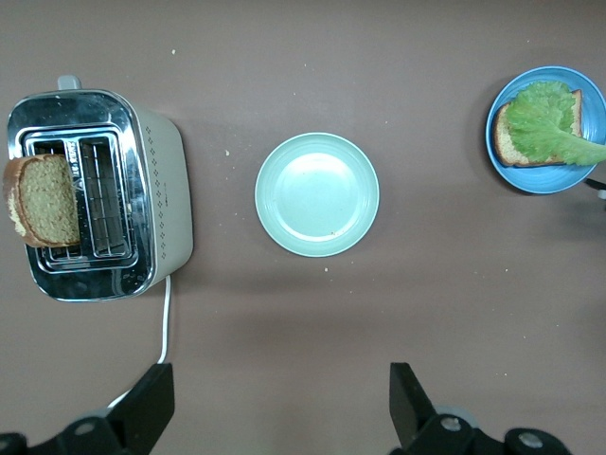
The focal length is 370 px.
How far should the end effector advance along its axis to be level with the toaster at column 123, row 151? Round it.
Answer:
It's 10 inches.
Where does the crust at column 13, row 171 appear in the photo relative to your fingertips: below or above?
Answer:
The crust at column 13, row 171 appears above the fingertips in the photo.
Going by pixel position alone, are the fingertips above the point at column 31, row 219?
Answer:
No.
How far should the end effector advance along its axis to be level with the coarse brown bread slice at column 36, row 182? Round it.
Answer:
It's 9 inches.
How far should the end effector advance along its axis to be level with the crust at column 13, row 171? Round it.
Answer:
It's 9 inches.
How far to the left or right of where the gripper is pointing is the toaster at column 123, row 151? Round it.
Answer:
That's 8 inches left.
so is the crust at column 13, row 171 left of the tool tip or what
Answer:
Yes.
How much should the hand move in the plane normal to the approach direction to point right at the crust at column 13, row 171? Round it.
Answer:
The sideways and vertical offset from the gripper's axis to the crust at column 13, row 171 is 12 inches left and 4 inches up.
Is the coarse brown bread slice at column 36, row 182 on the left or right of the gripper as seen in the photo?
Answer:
I'm going with left.
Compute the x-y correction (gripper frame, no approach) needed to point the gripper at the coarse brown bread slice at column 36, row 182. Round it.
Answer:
It's 11 inches left and 4 inches up in the gripper's frame.
